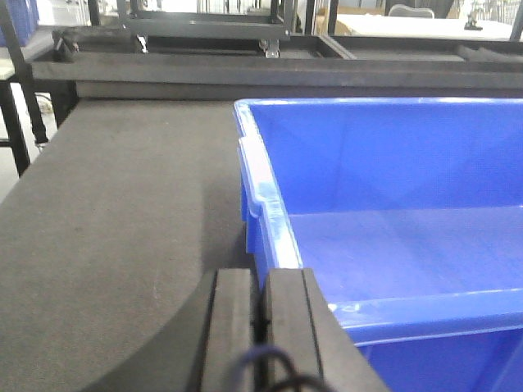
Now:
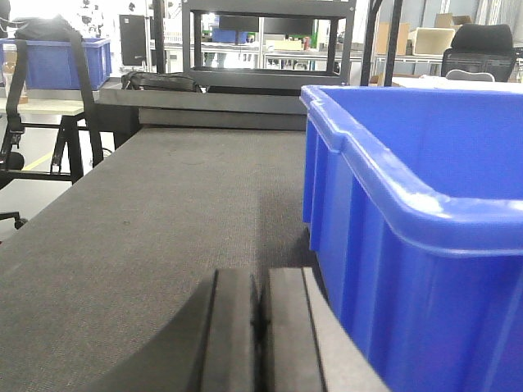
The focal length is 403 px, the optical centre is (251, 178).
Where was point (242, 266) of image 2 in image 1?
[189, 270]
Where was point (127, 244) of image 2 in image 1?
[82, 254]
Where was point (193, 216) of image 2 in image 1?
[142, 216]
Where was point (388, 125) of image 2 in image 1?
[313, 136]
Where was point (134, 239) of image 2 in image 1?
[88, 248]
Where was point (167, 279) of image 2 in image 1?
[123, 290]
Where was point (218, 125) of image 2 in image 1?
[160, 96]
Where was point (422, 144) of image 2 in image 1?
[342, 151]
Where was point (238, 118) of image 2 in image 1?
[180, 89]
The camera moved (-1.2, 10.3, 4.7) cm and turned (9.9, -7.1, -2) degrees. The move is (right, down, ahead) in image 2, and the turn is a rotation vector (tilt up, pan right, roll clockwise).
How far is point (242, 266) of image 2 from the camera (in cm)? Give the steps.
Match in image 1: (189, 270)
Lens distortion: small
With the camera's turn undone = (189, 270) rotated by (-9.9, 7.1, 2) degrees = (233, 344)
Shift in y = 344 - 266 = 78 px
Pixels from centre = 344 - 178 = 166 px
Depth = (focal length * move down - pixels from centre * move ahead) / shift = (403 * 10.3 - 166 * 4.7) / 78 = (4150.9 - 780.2) / 78 = 3370.7 / 78 = 43.2 cm
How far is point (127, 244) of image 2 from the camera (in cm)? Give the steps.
Match in image 1: (82, 254)
Lens distortion: small
With the camera's turn undone = (82, 254) rotated by (-9.9, 7.1, 2) degrees = (128, 319)
Shift in y = 319 - 244 = 75 px
Pixels from centre = 319 - 178 = 141 px
Depth = (focal length * move down - pixels from centre * move ahead) / shift = (403 * 10.3 - 141 * 4.7) / 75 = (4150.9 - 662.7) / 75 = 3488.2 / 75 = 46.5 cm
